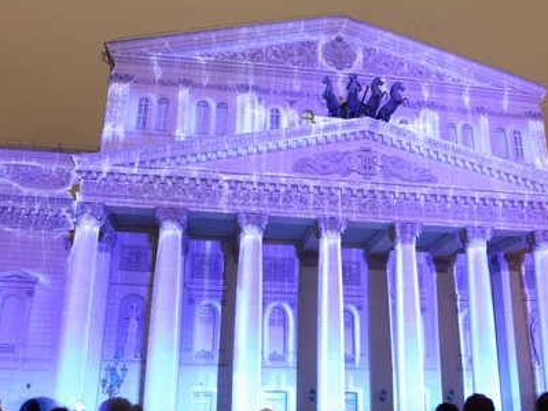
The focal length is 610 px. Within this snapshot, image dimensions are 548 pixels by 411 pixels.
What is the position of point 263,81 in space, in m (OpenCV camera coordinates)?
(-0.58, -6.78, 33.79)

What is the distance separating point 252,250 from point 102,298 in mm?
7699

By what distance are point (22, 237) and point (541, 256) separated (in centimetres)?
2394

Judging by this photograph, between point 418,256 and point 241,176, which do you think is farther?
point 418,256

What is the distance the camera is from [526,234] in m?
26.9

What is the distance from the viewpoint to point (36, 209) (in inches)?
1184

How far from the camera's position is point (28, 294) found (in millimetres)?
28777

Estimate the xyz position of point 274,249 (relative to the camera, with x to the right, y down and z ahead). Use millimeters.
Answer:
(13, 2207, 30768)

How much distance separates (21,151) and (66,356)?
12772 mm

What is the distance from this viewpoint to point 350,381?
28819 millimetres

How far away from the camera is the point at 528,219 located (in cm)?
2674

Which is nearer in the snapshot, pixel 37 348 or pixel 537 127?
pixel 37 348

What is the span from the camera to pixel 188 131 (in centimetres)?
3243

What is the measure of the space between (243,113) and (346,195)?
969 centimetres

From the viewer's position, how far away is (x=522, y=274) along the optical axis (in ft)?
103

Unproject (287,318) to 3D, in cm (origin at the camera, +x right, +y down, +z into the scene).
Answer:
(68, 550, 2982)

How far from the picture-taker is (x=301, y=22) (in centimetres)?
3423

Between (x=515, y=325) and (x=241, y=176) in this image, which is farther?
(x=515, y=325)

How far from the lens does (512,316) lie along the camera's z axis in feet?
99.9

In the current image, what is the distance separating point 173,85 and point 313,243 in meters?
11.5

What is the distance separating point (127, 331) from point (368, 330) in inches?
452
